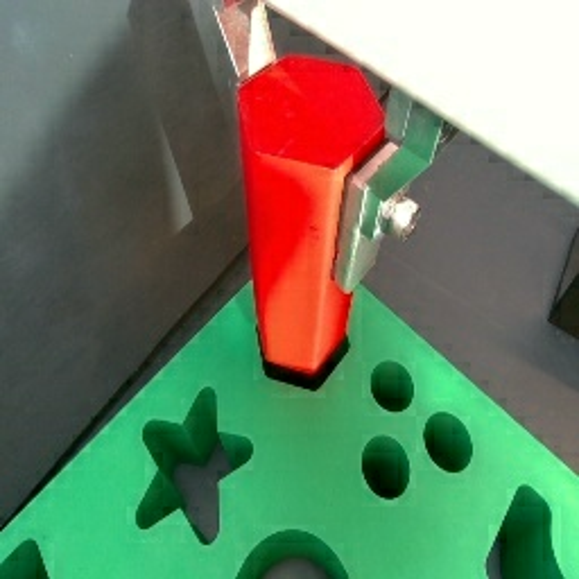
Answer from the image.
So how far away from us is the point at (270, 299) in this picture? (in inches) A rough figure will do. That's 6 in.
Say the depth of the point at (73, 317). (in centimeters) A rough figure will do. I'd say 22 cm.
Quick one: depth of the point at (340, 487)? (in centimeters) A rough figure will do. Roughly 16 cm from the viewpoint.
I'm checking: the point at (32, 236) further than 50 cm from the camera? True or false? False
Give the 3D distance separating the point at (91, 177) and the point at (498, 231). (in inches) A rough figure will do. They're about 12 in apart.
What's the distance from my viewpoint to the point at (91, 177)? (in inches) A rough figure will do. I'd estimate 9 in.
